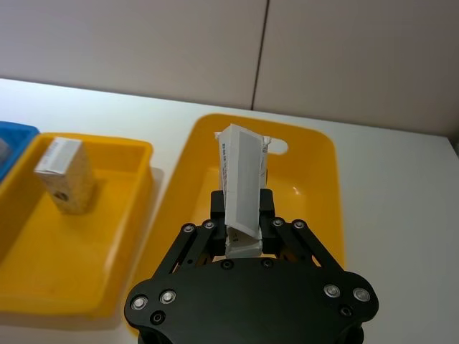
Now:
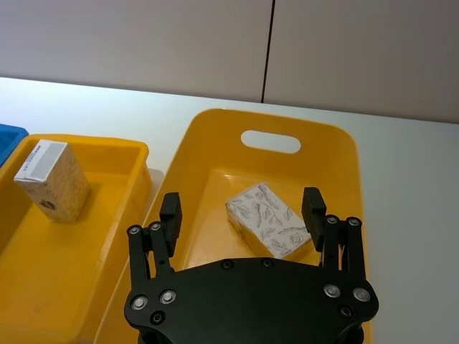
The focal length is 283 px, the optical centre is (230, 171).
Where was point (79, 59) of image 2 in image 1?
[83, 64]
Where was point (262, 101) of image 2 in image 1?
[252, 108]
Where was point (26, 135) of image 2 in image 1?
[38, 133]
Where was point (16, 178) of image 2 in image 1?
[36, 171]
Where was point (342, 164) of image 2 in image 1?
[324, 164]
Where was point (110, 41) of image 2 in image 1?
[114, 49]
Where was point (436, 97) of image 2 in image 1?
[405, 110]
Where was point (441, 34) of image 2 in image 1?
[407, 56]
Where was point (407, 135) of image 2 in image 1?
[380, 142]
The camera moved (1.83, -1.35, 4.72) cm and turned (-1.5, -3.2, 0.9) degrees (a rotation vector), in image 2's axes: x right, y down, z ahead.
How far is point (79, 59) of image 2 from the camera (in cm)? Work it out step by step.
Same point in image 1: (83, 64)
Lens distortion: small
Corrected for the turn = (83, 64) rotated by (1.5, 3.2, -0.9) degrees = (100, 61)
Shift in x = 100 - 79 = 21 px
Pixels from centre = 100 - 230 = -130 px
Depth = (focal length * move right - pixels from centre * move ahead) / shift = (283 * 1.83 - (-130) * 4.72) / 21 = (517.89 - (-613.6)) / 21 = 1131.49 / 21 = 53.9 cm
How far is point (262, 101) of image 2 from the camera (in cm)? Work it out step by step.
Same point in image 1: (252, 108)
Lens distortion: small
Corrected for the turn = (252, 108) rotated by (1.5, 3.2, -0.9) degrees = (267, 99)
Shift in x = 267 - 262 = 5 px, too small to triangulate
Depth: about 54.9 cm
